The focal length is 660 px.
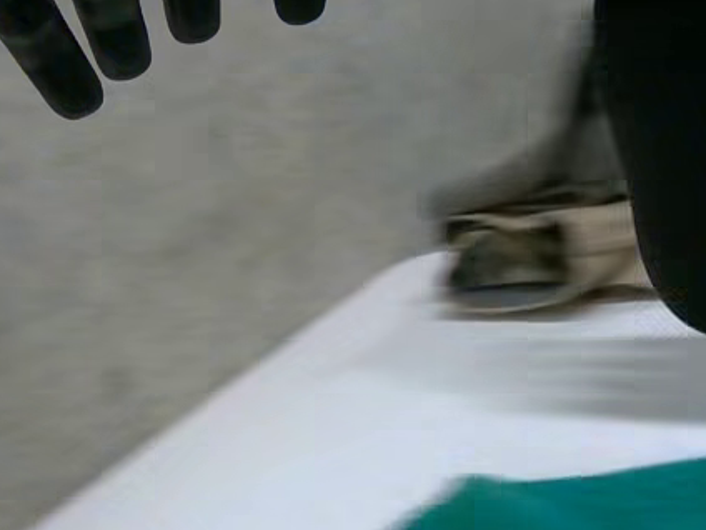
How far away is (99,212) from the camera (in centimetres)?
63.9

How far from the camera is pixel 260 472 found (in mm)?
476

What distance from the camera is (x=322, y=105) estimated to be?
87.1 cm

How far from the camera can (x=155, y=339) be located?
0.665 meters

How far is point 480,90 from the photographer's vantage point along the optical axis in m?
1.129

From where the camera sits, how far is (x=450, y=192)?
3.401ft

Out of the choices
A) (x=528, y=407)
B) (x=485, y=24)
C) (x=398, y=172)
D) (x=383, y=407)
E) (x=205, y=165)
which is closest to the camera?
(x=528, y=407)

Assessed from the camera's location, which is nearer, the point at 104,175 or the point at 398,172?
the point at 104,175

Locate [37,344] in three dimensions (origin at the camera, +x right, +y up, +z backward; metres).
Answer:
(-0.291, -0.073, -0.584)

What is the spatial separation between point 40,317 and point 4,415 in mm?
92

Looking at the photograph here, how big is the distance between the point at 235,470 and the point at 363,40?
0.662m

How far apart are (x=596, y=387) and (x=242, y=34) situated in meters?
0.599

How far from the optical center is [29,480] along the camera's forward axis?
1.852 feet

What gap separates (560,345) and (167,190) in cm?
43.5

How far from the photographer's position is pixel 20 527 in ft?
1.821

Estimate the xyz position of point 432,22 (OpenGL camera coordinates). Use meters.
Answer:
(0.126, 0.389, -1.056)

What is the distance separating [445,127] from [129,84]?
1.753ft

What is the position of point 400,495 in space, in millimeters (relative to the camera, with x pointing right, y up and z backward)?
(27, -133, -379)

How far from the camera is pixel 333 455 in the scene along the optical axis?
0.455 meters

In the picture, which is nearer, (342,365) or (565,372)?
(565,372)

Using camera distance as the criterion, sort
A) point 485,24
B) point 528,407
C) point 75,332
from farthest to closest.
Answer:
point 485,24, point 75,332, point 528,407

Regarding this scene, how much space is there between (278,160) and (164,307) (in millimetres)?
242

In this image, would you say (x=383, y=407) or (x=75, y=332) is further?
(x=75, y=332)
